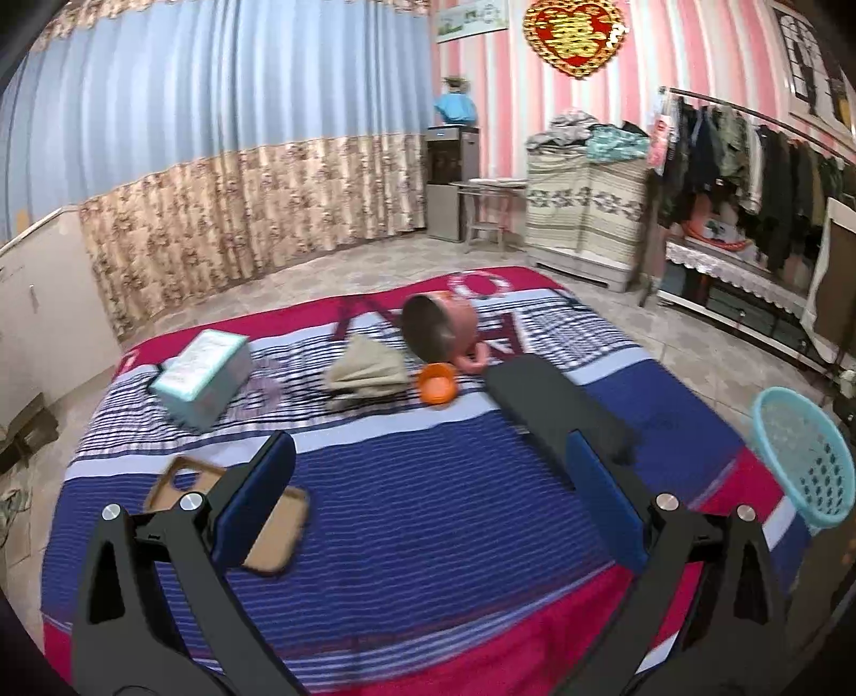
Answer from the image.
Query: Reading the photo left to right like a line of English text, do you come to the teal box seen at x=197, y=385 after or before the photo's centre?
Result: before
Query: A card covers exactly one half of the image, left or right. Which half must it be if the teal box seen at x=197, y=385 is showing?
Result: right
